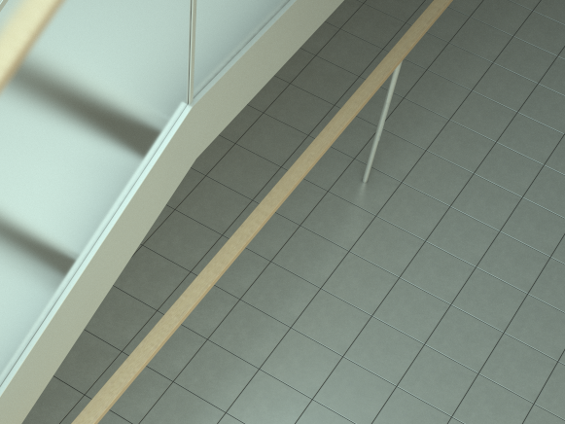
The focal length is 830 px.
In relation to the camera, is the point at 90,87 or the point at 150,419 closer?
the point at 90,87

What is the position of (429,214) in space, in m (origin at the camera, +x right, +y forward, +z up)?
(0.85, 5.20, -0.03)

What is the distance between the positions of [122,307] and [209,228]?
0.75 metres

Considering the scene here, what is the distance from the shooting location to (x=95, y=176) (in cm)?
266

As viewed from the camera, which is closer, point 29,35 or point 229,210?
point 29,35

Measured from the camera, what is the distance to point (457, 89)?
5.98 meters

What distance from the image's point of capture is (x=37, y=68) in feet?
7.25

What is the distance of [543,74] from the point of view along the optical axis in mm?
6175

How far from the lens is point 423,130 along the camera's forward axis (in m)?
5.68

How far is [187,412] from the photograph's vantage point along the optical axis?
13.4 ft

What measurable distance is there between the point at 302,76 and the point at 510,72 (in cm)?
137

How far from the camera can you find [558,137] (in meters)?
5.78

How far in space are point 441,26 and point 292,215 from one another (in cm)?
201

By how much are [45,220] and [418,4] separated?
454cm

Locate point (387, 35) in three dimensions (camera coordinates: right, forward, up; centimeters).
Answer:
(67, 627, 108)

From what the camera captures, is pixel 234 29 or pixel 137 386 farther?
pixel 137 386

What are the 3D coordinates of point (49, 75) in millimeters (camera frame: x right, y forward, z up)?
(-583, 2262, 325)

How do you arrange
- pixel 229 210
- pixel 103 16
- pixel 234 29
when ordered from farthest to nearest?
pixel 229 210 → pixel 234 29 → pixel 103 16

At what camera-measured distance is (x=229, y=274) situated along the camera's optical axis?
15.5 ft

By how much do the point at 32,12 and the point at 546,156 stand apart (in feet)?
13.6

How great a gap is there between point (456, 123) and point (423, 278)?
4.21ft

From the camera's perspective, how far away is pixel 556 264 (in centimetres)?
505

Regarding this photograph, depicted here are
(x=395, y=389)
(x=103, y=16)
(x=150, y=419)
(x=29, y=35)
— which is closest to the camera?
(x=29, y=35)
